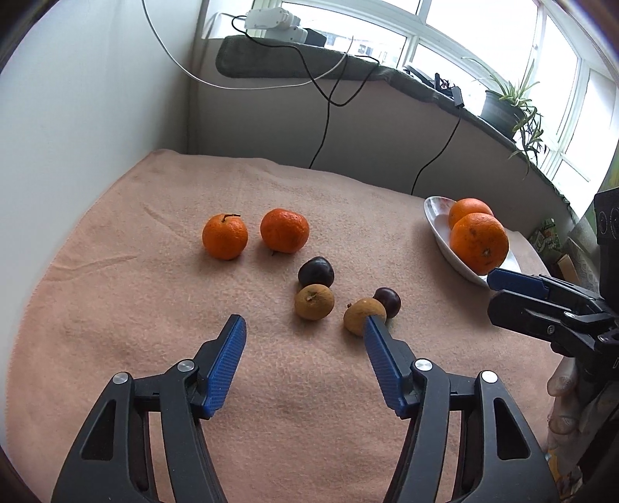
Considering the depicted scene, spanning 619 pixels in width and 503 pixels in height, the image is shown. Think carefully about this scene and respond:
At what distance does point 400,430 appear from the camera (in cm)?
11.2

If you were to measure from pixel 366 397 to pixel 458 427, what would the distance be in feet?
0.27

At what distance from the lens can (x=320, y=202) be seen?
0.27 metres

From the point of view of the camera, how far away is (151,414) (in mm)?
90

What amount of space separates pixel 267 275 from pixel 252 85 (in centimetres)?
36.3

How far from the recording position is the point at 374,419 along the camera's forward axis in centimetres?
11.7

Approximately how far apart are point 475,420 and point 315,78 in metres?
0.46

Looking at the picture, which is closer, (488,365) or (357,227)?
(488,365)

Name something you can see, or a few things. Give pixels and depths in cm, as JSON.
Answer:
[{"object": "longan", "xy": [313, 301], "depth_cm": 15.4}]

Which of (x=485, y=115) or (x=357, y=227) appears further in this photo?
(x=485, y=115)

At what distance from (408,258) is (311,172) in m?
0.17

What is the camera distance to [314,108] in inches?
14.54

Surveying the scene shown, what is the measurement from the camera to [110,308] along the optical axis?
12.3 centimetres

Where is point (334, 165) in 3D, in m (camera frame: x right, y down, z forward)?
(0.060, -0.184, 0.450)

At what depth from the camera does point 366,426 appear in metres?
0.11

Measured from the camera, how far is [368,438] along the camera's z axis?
10.7cm

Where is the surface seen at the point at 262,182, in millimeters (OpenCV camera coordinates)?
(-50, -88, 267)

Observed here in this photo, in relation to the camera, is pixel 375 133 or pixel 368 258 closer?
pixel 368 258
